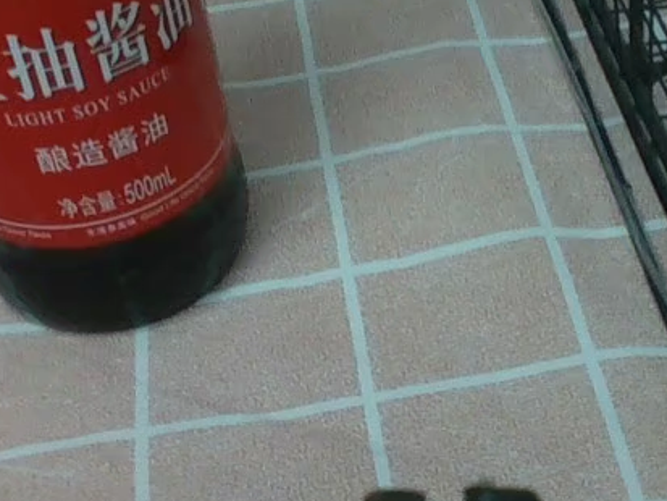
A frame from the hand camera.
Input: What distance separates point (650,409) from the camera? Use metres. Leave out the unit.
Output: 0.339
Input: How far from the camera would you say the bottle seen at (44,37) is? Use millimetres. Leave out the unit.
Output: 305
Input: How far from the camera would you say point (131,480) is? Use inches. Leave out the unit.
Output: 13.4
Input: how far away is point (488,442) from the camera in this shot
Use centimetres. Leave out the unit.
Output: 33.7
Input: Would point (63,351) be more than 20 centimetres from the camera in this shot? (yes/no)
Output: yes
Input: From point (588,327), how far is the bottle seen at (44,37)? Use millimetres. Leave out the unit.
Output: 149
